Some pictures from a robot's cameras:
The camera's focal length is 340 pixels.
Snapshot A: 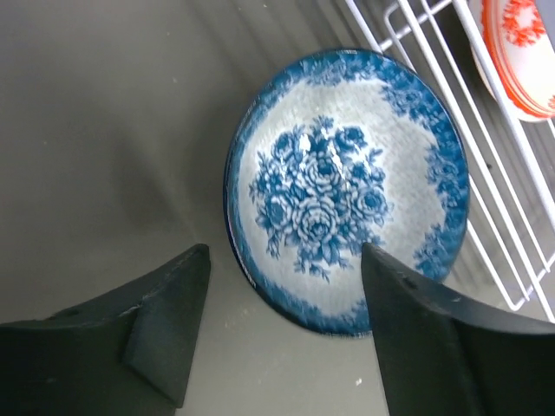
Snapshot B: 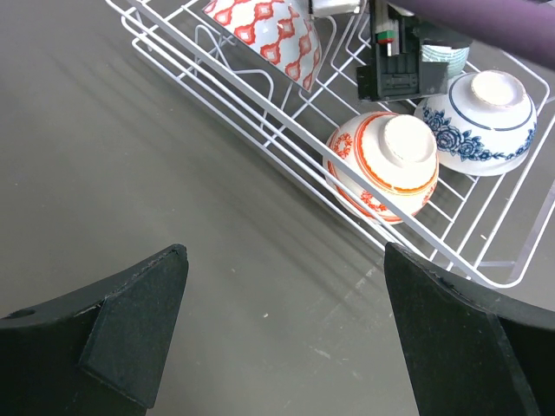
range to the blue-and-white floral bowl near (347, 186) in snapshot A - 187 millimeters
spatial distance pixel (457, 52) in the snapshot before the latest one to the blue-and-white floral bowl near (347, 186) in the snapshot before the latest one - 131 millimeters
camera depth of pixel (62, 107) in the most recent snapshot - 326 millimeters
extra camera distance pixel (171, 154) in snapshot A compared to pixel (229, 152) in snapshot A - 47 millimeters
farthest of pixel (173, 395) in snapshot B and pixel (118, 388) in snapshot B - Pixel (173, 395) in snapshot B
